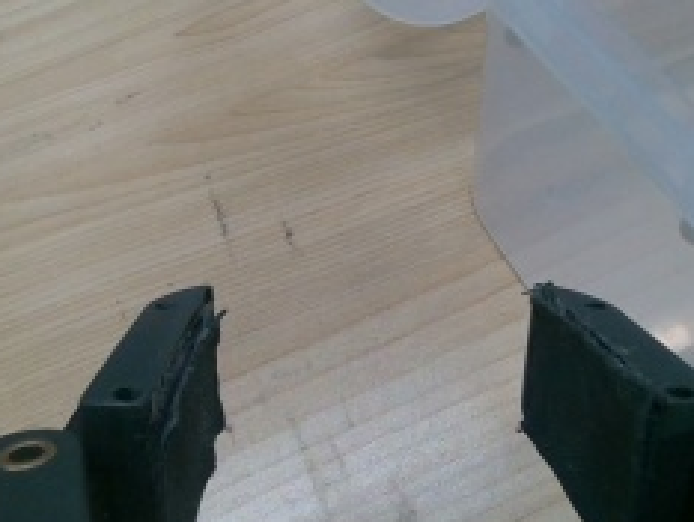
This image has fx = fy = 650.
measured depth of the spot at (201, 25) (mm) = 286
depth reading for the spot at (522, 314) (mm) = 207
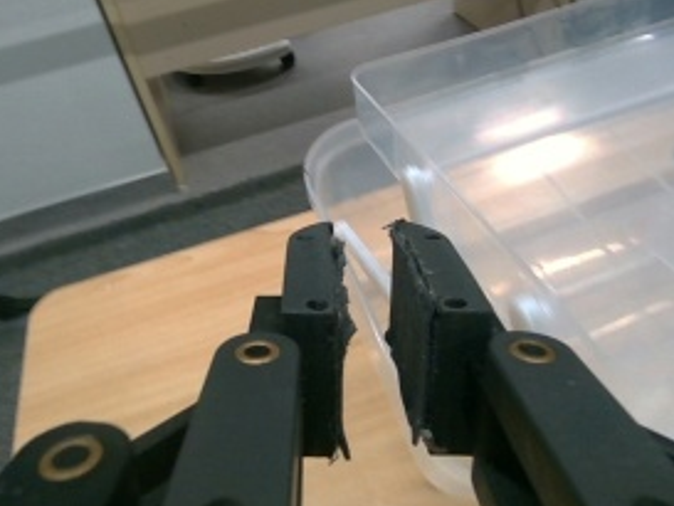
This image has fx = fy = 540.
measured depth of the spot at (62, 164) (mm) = 1305
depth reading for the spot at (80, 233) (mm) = 1400
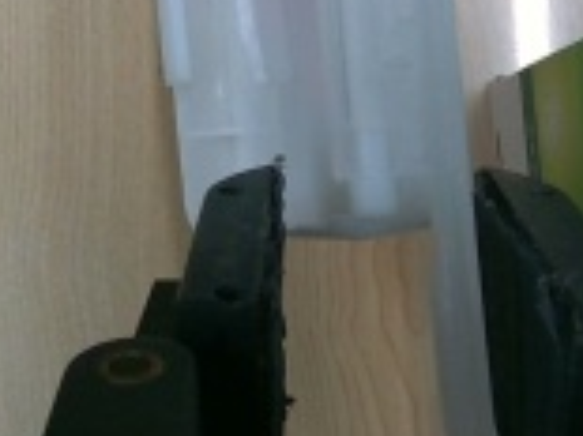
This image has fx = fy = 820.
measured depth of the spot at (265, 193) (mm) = 97
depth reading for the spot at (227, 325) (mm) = 74
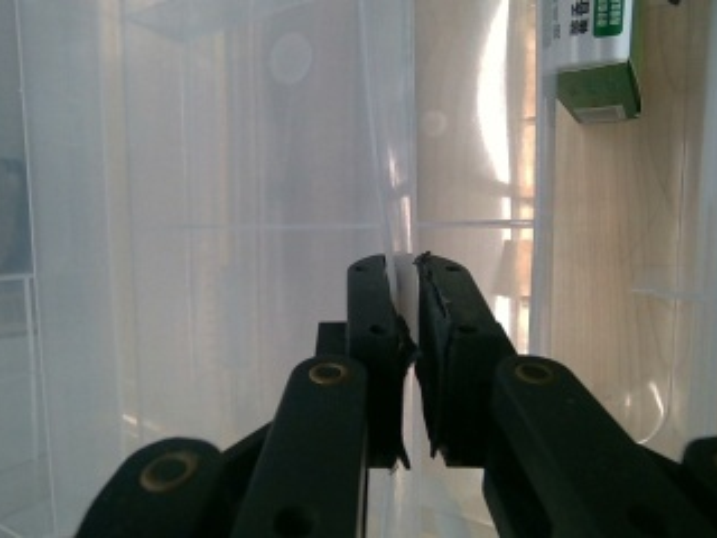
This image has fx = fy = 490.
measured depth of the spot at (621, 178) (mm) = 234
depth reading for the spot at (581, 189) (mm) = 244
